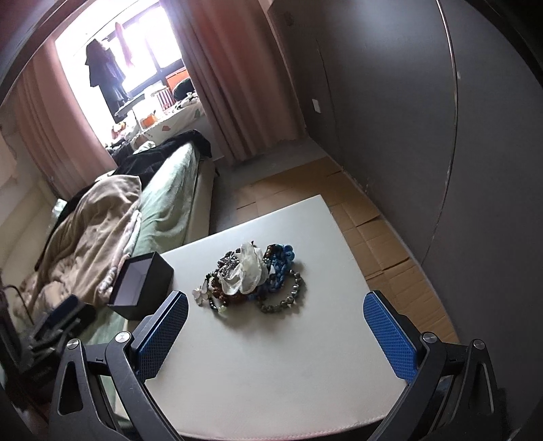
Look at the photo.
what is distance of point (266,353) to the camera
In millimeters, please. 221 millimeters
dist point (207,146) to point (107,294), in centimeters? 118.7 centimeters
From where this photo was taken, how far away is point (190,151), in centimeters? 109.8 centimeters
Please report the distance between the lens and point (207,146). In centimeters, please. 128.5 centimeters
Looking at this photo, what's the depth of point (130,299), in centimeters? 34.1 centimeters
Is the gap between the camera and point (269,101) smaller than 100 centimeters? nope
